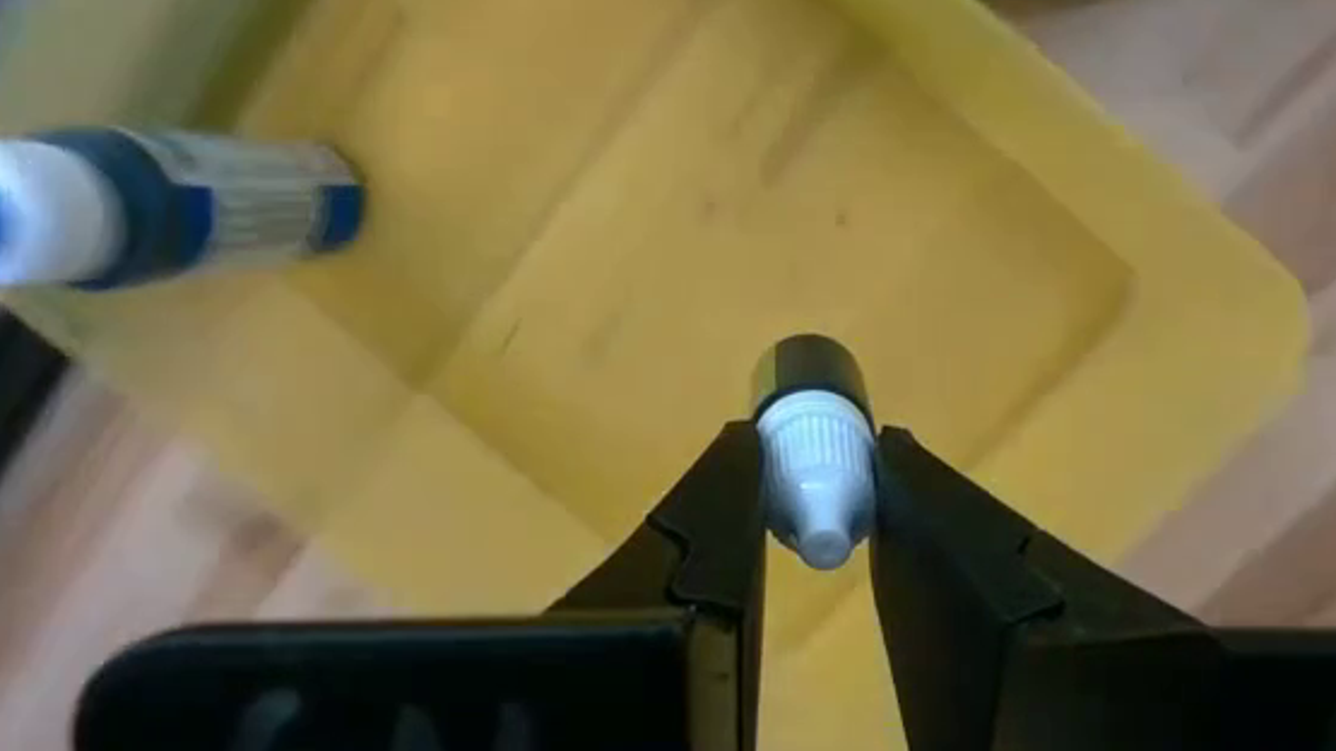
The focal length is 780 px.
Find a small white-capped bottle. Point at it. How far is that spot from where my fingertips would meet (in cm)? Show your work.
Where the fingertips would meet: at (836, 470), depth ≈ 11.0 cm
Small white-capped bottle: at (123, 208), depth ≈ 15.0 cm
Forward = object depth - fingertip depth = 15.0 - 11.0 = 4.0 cm
Right of the fingertips ≈ -13.5 cm
Down from the fingertips ≈ -4.4 cm
Straight-line distance = √(forward² + right² + down²) = √(4.0² + (-13.5)² + (-4.4)²) = 14.8 cm
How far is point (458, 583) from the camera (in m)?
0.254
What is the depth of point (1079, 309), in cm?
21.7
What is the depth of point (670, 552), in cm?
6.8
